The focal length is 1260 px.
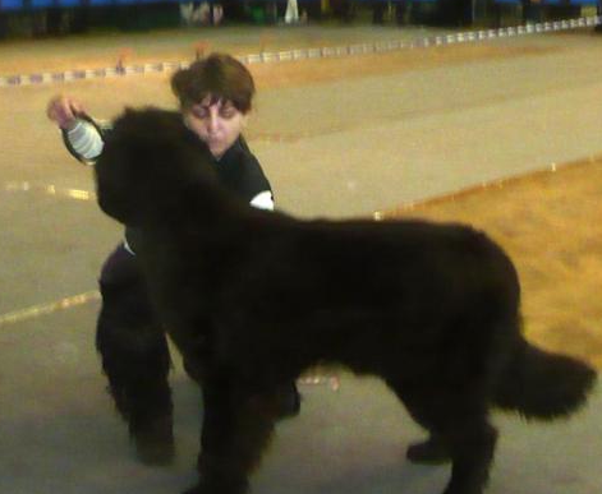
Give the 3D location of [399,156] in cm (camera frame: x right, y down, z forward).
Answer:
(64, -59, 822)

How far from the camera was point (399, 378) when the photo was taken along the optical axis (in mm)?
3057

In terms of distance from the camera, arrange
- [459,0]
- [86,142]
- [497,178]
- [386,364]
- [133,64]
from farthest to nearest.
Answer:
[459,0] → [133,64] → [497,178] → [86,142] → [386,364]

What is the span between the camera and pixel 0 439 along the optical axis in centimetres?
374

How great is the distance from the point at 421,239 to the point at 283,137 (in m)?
6.12

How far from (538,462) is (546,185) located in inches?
156

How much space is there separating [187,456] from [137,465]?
0.50 feet

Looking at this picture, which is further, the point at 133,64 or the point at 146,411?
the point at 133,64

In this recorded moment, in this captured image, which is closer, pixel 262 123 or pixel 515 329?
pixel 515 329

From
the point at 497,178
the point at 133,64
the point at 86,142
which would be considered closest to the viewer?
the point at 86,142

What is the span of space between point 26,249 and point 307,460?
278 centimetres

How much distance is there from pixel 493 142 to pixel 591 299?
12.6 ft

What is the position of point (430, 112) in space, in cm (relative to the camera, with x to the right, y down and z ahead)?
(106, -110, 1032)

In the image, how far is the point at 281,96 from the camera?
11308 mm

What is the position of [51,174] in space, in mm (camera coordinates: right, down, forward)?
(-1537, -449, 7805)

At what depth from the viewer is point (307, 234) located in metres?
3.08

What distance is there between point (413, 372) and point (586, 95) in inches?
345

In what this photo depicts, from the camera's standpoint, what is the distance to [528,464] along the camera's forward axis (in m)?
3.48

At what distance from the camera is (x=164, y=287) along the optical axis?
3203 millimetres

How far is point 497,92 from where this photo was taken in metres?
11.5

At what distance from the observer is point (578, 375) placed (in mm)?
3299

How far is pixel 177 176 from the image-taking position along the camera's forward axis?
3.17m

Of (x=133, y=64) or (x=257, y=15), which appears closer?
(x=133, y=64)
